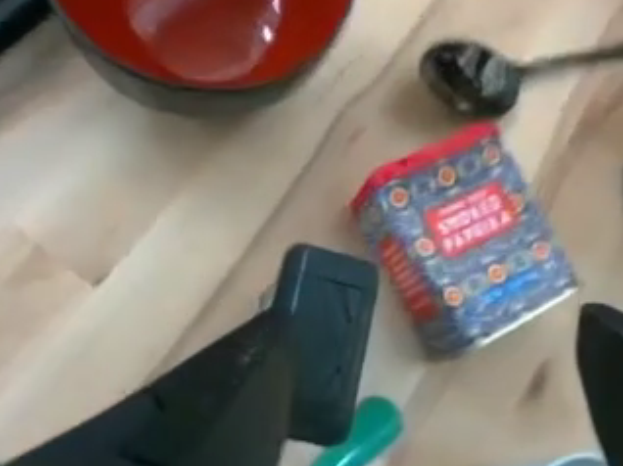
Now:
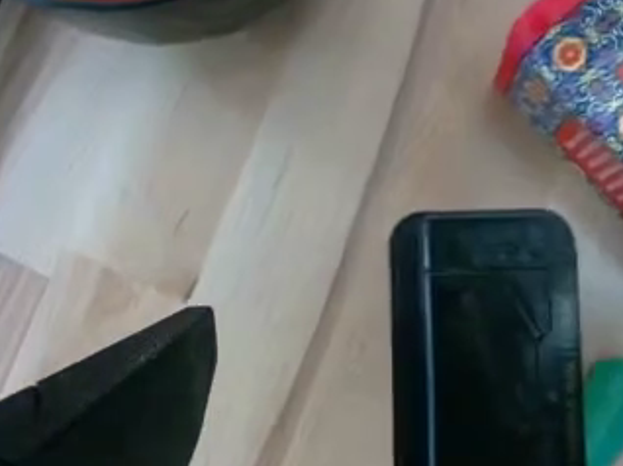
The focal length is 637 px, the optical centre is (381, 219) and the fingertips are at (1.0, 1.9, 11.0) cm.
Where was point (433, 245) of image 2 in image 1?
[308, 262]
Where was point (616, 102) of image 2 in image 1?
[417, 231]
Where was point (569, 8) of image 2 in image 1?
[405, 173]
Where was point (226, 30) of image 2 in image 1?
[187, 114]
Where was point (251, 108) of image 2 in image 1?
[184, 172]
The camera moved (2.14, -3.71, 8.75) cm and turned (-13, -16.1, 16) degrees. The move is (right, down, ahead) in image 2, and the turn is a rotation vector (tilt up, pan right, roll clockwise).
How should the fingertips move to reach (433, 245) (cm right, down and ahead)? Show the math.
In image 1: (308, 262)
Lens distortion: small
With the camera's turn undone = (308, 262) rotated by (13, 16.1, -16) degrees = (481, 111)
Parallax in y = 111 - 245 = -134 px
Pixels from centre = 111 - 219 = -108 px
Depth = (focal length * move down - pixels from centre * move ahead) / parallax = (637 * (-3.71) - (-108) * 8.75) / (-134) = (-2363.27 - (-945)) / (-134) = -1418.27 / (-134) = 10.6 cm
Right of the camera = (x - centre x) * depth / focal length = (433 - 381) * 10.6 / 637 = 0.9 cm
Down from the camera = (y - centre y) * depth / focal length = (245 - 219) * 10.6 / 637 = 0.4 cm
Offset = (right, down, depth) - fingertips = (0.9, 0.4, 10.6) - (1.0, 1.9, 11.0) = (-0.1, -1.5, -0.4) cm
If I closed now, would that point be between the fingertips? maybe
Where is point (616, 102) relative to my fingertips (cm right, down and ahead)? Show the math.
In image 1: (417, 231)
Lens distortion: small
With the camera's turn undone = (417, 231) rotated by (13, 16.1, -16) degrees = (587, 44)
Parallax in y = 44 - 102 = -58 px
Pixels from centre = 44 - 219 = -175 px
Depth = (focal length * move down - pixels from centre * move ahead) / parallax = (637 * (-3.71) - (-175) * 8.75) / (-58) = (-2363.27 - (-1531.25)) / (-58) = -832.02 / (-58) = 14.3 cm
Right of the camera = (x - centre x) * depth / focal length = (616 - 381) * 14.3 / 637 = 5.3 cm
Down from the camera = (y - centre y) * depth / focal length = (102 - 219) * 14.3 / 637 = -2.6 cm
Offset = (right, down, depth) - fingertips = (5.3, -2.6, 14.3) - (1.0, 1.9, 11.0) = (4.3, -4.5, 3.3) cm
If I closed now, would that point be between the fingertips? no
